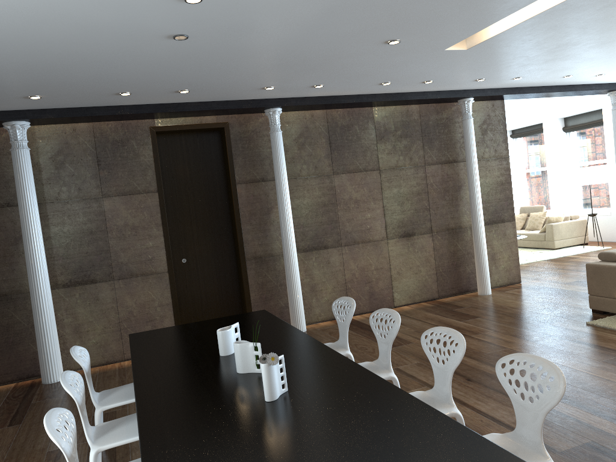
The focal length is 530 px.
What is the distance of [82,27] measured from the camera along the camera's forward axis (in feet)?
11.7

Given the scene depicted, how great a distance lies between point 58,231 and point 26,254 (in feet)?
1.57

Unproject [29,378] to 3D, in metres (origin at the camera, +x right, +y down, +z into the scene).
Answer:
(-3.20, 1.69, 6.14)

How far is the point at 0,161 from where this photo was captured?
6.02 metres

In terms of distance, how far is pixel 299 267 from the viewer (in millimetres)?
7228

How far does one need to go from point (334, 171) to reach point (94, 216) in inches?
124

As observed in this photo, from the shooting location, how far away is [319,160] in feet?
24.0

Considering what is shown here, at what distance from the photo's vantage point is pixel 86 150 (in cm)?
632

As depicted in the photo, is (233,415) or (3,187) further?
(3,187)

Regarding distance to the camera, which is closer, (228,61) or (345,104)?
(228,61)

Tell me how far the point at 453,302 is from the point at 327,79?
12.1 ft

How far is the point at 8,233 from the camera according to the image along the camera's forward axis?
6.05m

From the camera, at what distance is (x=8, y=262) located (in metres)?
6.06

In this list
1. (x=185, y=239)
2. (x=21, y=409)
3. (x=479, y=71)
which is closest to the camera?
(x=21, y=409)

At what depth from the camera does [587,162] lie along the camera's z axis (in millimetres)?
12653

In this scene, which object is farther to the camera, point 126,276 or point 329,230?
point 329,230

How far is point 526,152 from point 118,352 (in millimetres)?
12076

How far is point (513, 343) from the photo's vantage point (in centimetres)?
542

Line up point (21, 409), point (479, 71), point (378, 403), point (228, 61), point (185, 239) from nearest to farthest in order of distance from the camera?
point (378, 403)
point (228, 61)
point (21, 409)
point (479, 71)
point (185, 239)

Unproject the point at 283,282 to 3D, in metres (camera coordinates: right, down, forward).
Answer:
(-0.33, 0.69, 7.15)

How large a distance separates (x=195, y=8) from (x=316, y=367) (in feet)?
7.83

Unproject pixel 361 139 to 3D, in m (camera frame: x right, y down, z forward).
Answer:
(0.76, -1.28, 7.52)

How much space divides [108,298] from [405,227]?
4.14m
